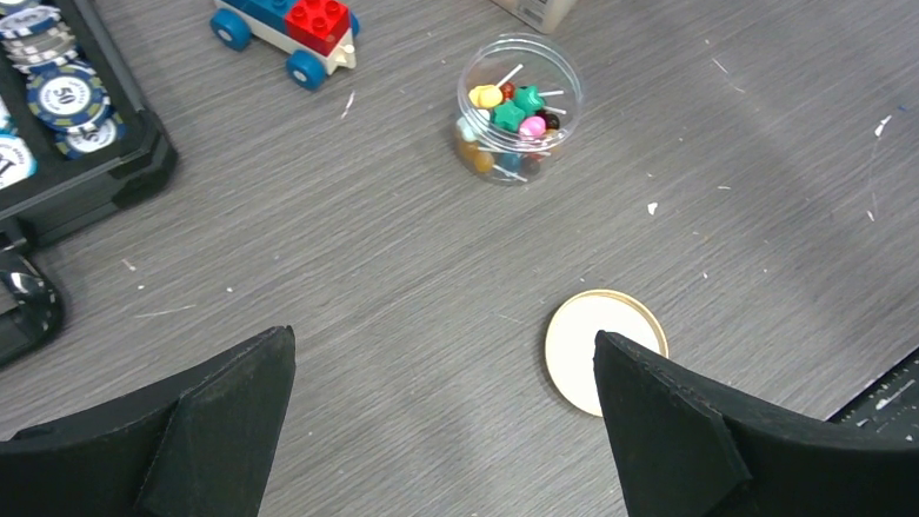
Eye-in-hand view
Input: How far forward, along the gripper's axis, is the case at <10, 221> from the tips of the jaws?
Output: It's 12.1 cm.
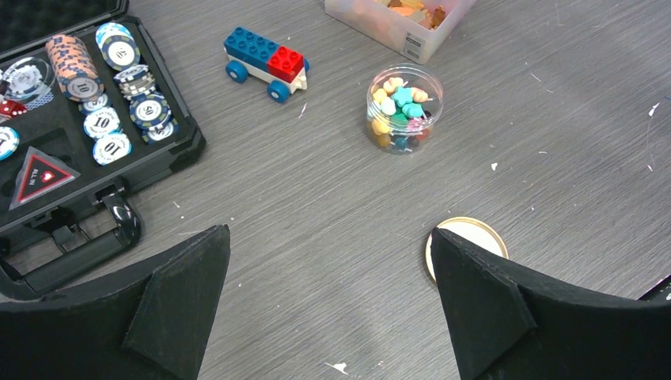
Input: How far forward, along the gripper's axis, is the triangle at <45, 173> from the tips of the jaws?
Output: It's 15.1 cm.
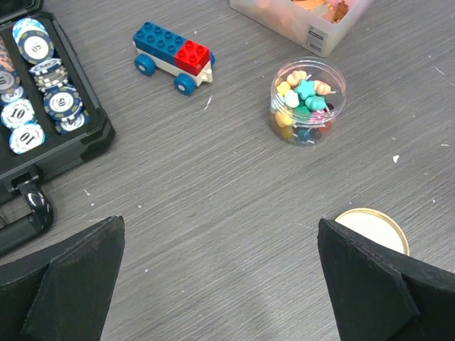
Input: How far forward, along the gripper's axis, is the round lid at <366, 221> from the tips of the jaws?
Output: It's 11.9 cm.
